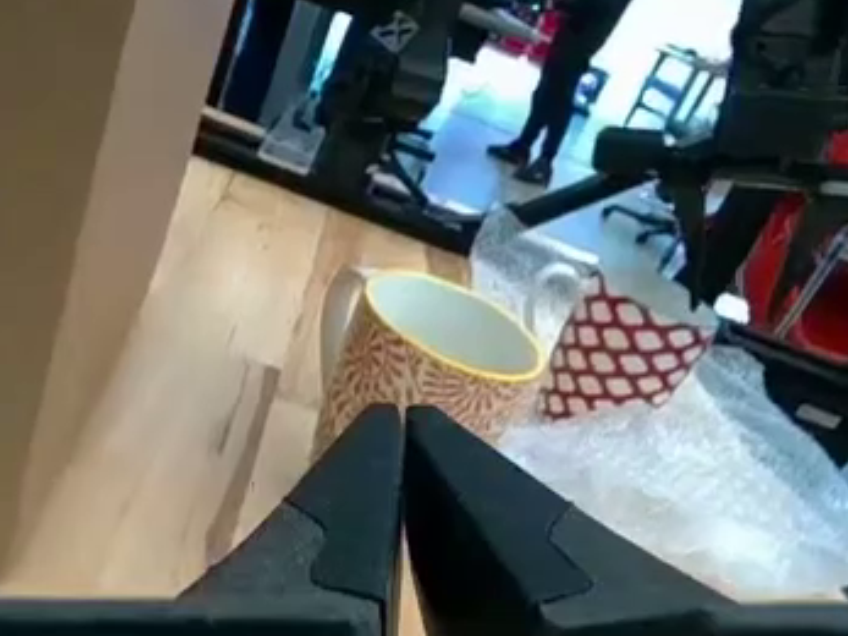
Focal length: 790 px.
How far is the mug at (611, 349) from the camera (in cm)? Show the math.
Actual span ≈ 7.8 cm
Opposite edges: (563, 326), (679, 382)
Span in the image = √((679 - 563)² + (382 - 326)²) = 129 px
Depth = focal length × actual span / span in the image = 790 × 7.8 / 129 = 47.8 cm
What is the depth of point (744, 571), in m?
0.43
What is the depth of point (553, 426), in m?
0.47
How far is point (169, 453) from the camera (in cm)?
34.7
